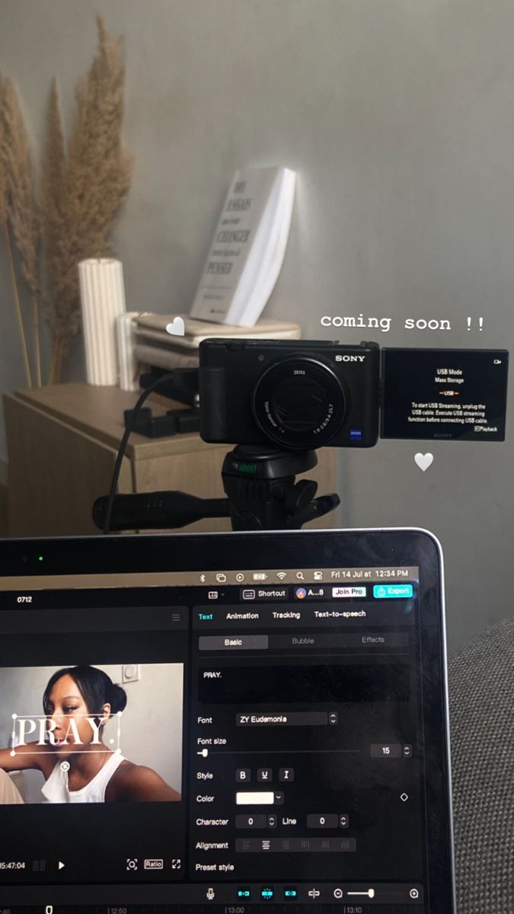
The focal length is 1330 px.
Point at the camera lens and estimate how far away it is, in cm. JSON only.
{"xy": [299, 403], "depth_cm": 75.5}
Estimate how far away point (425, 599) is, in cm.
67.0
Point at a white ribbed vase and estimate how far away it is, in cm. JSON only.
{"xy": [101, 316], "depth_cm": 175.1}
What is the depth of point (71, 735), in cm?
66.6
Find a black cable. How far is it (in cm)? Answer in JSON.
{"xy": [123, 446], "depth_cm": 85.5}
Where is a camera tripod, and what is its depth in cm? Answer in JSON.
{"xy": [241, 479], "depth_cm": 80.7}
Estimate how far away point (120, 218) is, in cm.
198.7
